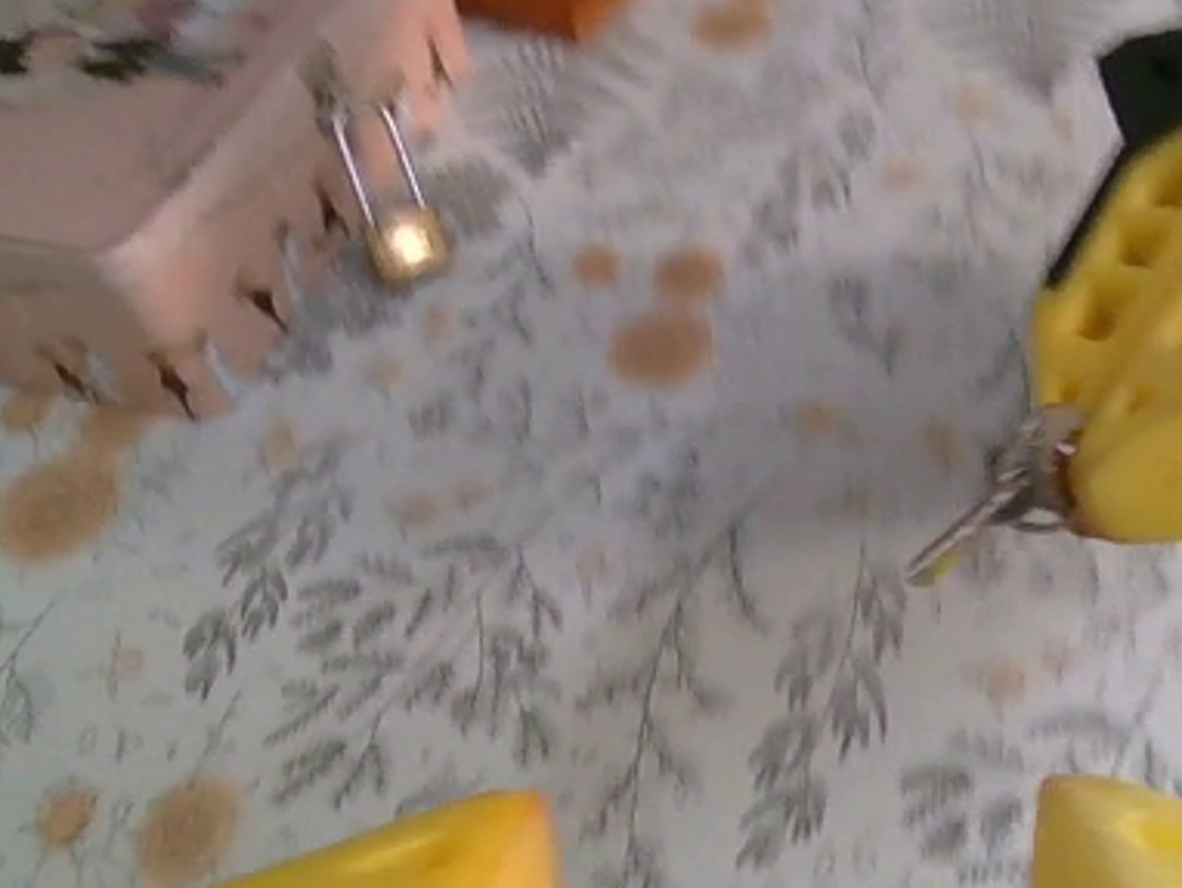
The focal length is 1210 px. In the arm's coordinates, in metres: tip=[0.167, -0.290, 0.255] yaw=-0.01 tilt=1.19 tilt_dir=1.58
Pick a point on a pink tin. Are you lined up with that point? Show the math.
Pink tin: pixel (85, 125)
Spot straight below the gripper: below the image
Gap right in the image ~ -0.252 m
Gap up in the image ~ 0.321 m
Image right, in the arm's axes = (cos(yaw), sin(yaw)) = (cos(-0.01), sin(-0.01)) = (1.000, -0.010)
Image up, in the arm's axes = (-sin(yaw), cos(yaw)) = (0.010, 1.000)
Move = gap right * image right + gap up * image up = -0.252 * (1.000, -0.010) + 0.321 * (0.010, 1.000) = (-0.249, 0.324) m
New position = tip + move = (0.167, -0.290) + (-0.249, 0.324) = (-0.082, 0.034) m
Length of the move = sqrt((-0.249)**2 + 0.324**2) = 0.409 m
Lined up (within 0.02 m)? 0.409 >= 0.02, so no
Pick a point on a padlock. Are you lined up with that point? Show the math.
Padlock: pixel (406, 224)
Spot straight below the gripper: below the image
Gap right in the image ~ -0.158 m
Gap up in the image ~ 0.338 m
Image right, in the arm's axes = (cos(yaw), sin(yaw)) = (cos(-0.01), sin(-0.01)) = (1.000, -0.010)
Image up, in the arm's axes = (-sin(yaw), cos(yaw)) = (0.010, 1.000)
Move = gap right * image right + gap up * image up = -0.158 * (1.000, -0.010) + 0.338 * (0.010, 1.000) = (-0.155, 0.340) m
New position = tip + move = (0.167, -0.290) + (-0.155, 0.340) = (0.012, 0.050) m
Length of the move = sqrt((-0.155)**2 + 0.340**2) = 0.374 m
Lined up (within 0.02 m)? 0.374 >= 0.02, so no
